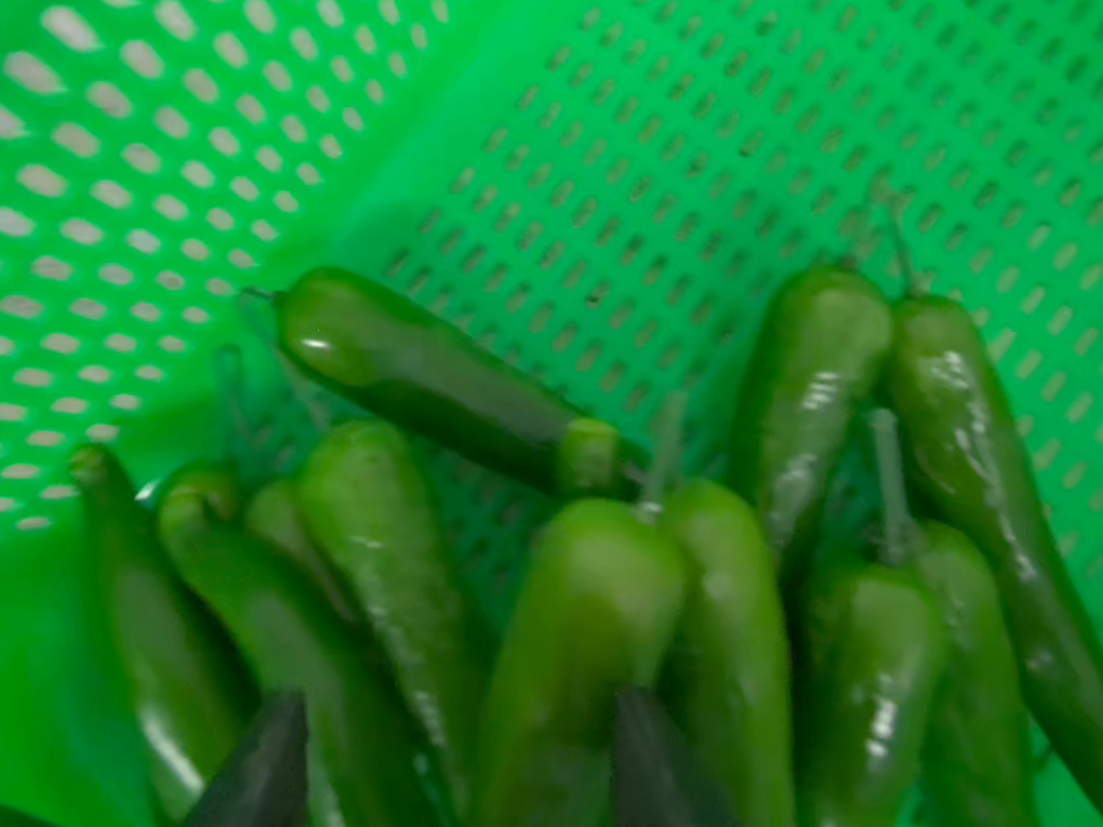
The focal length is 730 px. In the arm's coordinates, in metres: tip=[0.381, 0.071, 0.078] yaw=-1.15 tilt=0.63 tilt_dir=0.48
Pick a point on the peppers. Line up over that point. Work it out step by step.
Peppers: pixel (374, 549)
Going straight down, the gripper lands at: (464, 704)
Gap right in the picture ≈ -0.014 m
Gap up in the picture ≈ 0.022 m
Picture right, in the arm's axes = (cos(yaw), sin(yaw)) = (cos(-1.15), sin(-1.15)) = (0.408, -0.913)
Picture up, in the arm's axes = (-sin(yaw), cos(yaw)) = (0.913, 0.408)
Move = gap right × picture right + gap up × picture up = -0.014 × (0.408, -0.913) + 0.022 × (0.913, 0.408) = (0.014, 0.022) m
New position = tip + move = (0.381, 0.071) + (0.014, 0.022) = (0.395, 0.093) m
Length of the move = √(0.014² + 0.022²) = 0.026 m
Lined up to begin with (within 0.02 m)? 0.026 ≥ 0.02, so no
